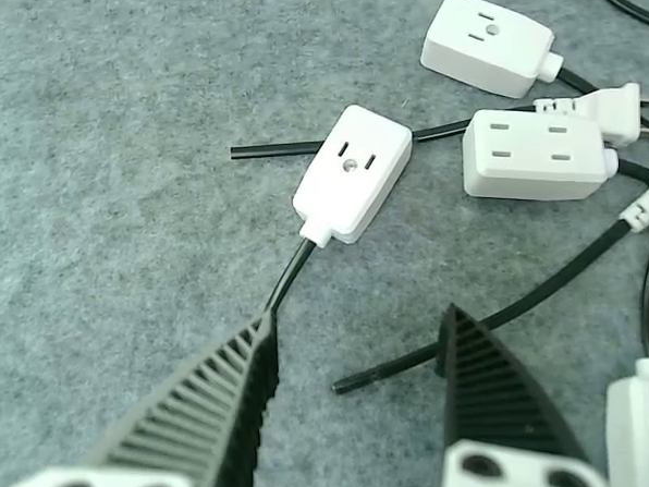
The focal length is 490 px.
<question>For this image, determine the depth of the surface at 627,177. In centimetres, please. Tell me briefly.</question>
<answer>The camera is 19.8 cm from the surface at 627,177.</answer>
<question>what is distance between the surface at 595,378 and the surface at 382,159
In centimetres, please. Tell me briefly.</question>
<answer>Estimated: 11.0 cm.</answer>
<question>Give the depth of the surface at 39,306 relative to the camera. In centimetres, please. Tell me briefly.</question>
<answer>Estimated at 19.8 cm.</answer>
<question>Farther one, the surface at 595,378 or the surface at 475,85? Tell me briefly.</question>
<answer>The surface at 475,85.</answer>
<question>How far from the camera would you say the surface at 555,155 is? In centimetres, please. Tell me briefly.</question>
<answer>17.5 cm, roughly.</answer>
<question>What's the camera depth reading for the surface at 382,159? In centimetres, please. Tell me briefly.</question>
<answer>About 17.8 cm.</answer>
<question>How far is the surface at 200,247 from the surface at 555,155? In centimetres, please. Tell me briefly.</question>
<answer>roughly 13.9 cm</answer>
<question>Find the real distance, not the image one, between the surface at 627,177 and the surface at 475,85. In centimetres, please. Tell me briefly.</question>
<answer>About 7.1 cm, straight-line.</answer>
